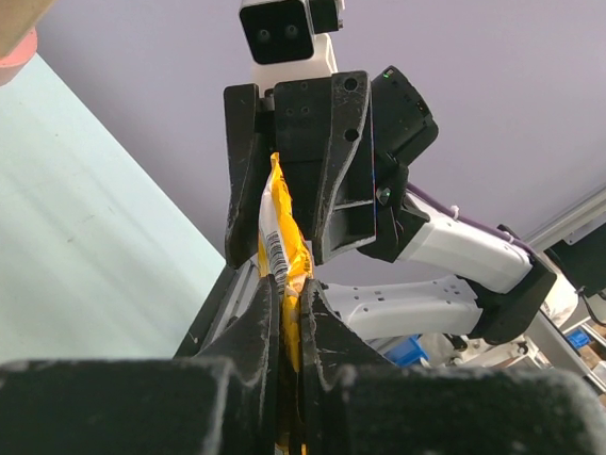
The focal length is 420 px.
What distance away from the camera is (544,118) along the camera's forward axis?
0.710 m

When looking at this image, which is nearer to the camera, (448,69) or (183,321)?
(183,321)

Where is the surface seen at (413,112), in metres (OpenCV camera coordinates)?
(0.088, -0.092, 0.336)

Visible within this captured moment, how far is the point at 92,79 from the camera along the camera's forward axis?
2.310ft

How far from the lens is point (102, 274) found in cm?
43.9

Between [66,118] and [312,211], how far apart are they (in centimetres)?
48.9

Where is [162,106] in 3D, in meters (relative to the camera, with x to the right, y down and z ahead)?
(-0.242, -0.209, 0.716)

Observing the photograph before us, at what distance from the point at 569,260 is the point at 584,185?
0.218m

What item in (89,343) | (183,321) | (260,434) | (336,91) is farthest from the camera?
(183,321)

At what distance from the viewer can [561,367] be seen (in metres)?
0.926

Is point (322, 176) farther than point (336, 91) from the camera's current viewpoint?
No

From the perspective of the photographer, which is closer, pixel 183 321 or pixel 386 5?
pixel 183 321

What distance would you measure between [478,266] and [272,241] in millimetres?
374

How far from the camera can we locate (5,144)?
1.446 ft

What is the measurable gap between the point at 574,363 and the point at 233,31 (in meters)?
0.955

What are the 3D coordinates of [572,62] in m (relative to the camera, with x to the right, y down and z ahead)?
(0.436, -0.267, 0.682)

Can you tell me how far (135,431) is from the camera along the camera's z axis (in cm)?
3.0

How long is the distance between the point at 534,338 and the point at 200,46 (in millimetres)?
943

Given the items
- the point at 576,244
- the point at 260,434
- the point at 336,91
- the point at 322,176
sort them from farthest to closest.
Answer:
1. the point at 576,244
2. the point at 336,91
3. the point at 322,176
4. the point at 260,434

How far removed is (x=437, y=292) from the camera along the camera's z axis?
510 millimetres

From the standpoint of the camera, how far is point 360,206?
0.827 ft

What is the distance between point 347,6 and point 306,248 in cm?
62.8

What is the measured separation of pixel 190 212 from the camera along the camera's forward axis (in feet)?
2.532
